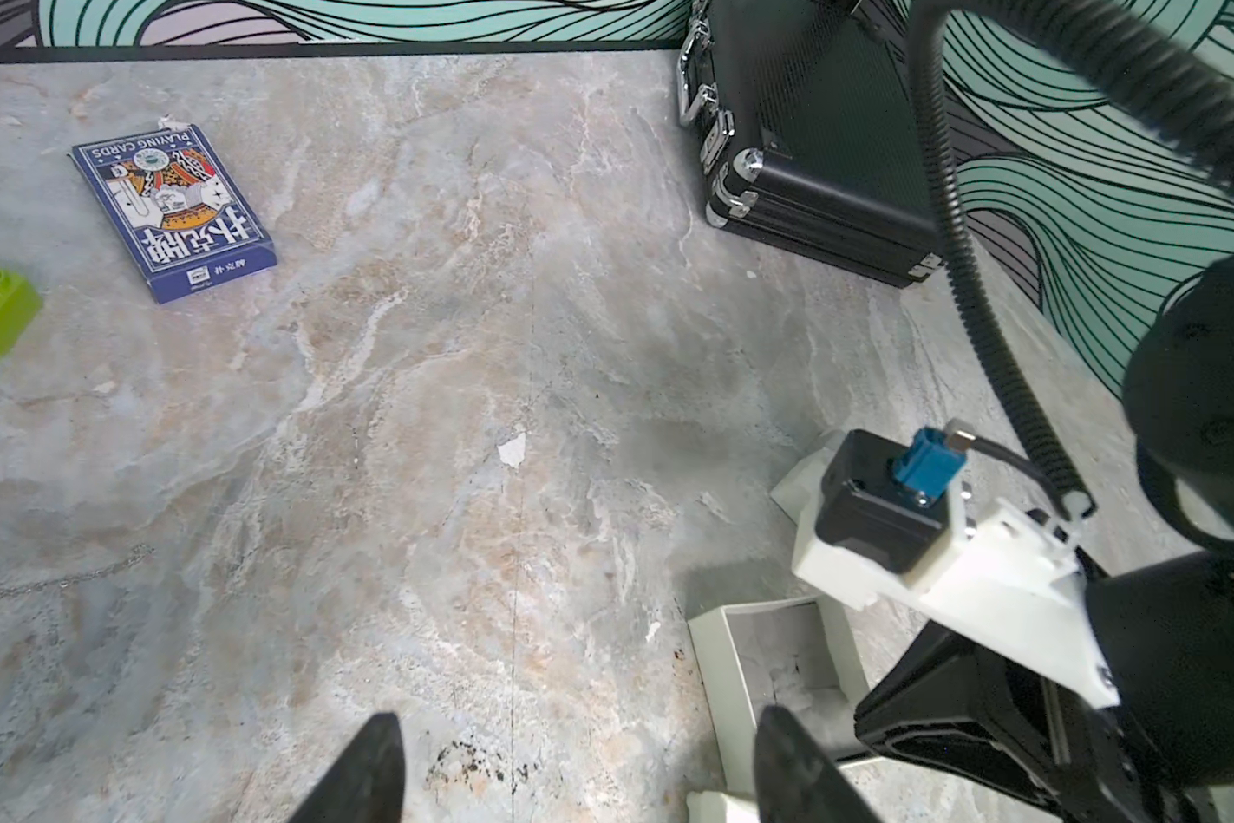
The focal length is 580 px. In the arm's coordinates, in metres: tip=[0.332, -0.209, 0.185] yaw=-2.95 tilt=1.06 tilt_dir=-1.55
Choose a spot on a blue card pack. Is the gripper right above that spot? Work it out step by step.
Blue card pack: at (187, 225)
Spot straight below the gripper: (449, 769)
Offset right in the image ≈ -0.161 m
Offset up in the image ≈ 0.220 m
Image right, in the arm's axes = (cos(yaw), sin(yaw)) = (cos(-2.95), sin(-2.95)) = (-0.982, -0.190)
Image up, in the arm's axes = (-sin(yaw), cos(yaw)) = (0.190, -0.982)
Move = offset right × image right + offset up × image up = -0.161 × (-0.982, -0.190) + 0.220 × (0.190, -0.982) = (0.200, -0.185) m
New position = tip + move = (0.332, -0.209) + (0.200, -0.185) = (0.532, -0.394) m
Length of the move = √(0.200² + (-0.185)²) = 0.272 m
Lined up (within 0.02 m)? 0.272 ≥ 0.02, so no
